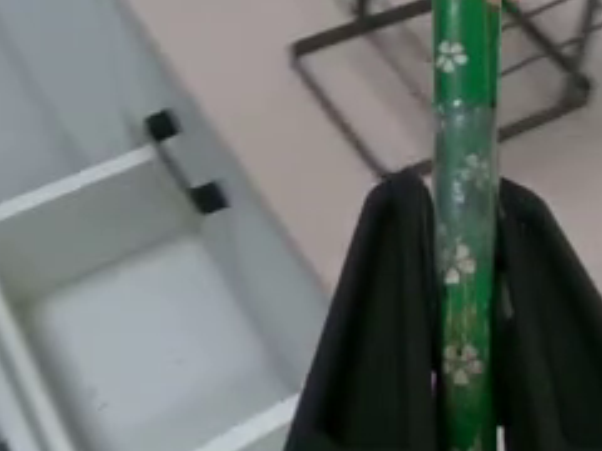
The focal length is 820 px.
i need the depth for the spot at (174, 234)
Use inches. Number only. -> 36.1
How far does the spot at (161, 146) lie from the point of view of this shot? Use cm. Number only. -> 64.6
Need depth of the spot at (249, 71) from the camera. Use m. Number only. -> 0.502
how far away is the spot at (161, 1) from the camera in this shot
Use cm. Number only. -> 54.0
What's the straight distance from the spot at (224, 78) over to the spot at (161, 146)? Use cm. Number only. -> 16.3
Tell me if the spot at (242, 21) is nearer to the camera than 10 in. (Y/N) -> N
